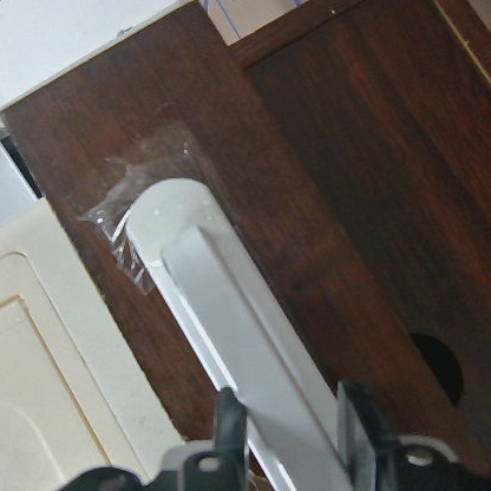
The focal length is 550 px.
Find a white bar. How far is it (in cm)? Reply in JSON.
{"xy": [226, 303], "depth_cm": 15.0}
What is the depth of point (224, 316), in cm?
15.0
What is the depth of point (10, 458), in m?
0.245
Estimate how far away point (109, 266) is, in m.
0.189
